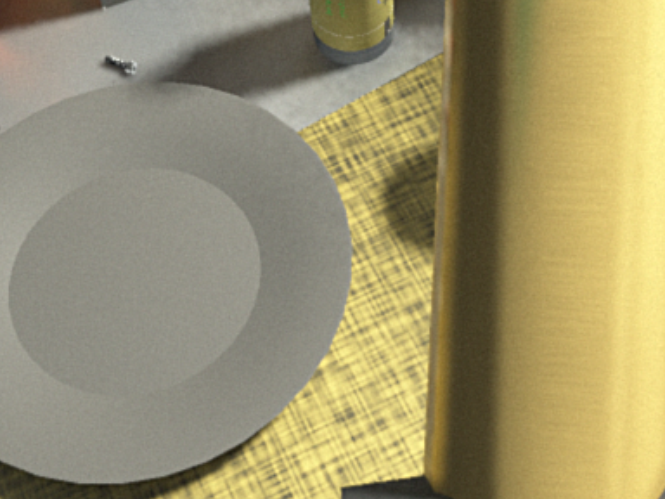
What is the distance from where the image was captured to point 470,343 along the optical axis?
31.7 cm

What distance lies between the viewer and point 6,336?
0.745 m

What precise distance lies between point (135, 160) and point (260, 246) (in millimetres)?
103

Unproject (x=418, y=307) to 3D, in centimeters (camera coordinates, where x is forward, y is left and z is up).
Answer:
(74.2, -5.0, -3.4)

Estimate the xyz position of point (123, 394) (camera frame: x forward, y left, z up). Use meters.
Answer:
(0.725, 0.118, -0.081)

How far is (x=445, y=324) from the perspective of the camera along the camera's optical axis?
325 millimetres

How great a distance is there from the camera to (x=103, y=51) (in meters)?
0.848

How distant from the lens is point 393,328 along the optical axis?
0.737 meters

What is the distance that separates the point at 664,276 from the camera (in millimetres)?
312

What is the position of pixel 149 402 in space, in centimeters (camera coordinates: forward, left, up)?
(71.9, 10.2, -8.6)

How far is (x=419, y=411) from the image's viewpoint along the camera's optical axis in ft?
2.336

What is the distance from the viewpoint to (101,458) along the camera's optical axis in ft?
2.279

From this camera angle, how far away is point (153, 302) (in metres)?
0.751
